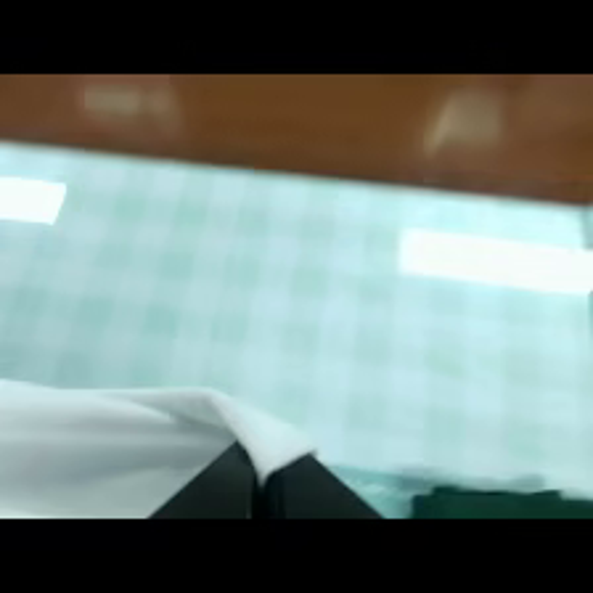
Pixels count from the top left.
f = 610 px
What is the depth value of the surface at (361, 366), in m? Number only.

0.681

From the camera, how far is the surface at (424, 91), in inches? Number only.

31.5

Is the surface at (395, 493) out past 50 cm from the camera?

yep

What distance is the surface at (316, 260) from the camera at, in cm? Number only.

75.0

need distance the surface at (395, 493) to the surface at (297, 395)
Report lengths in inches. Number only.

5.6

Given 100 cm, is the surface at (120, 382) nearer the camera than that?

yep

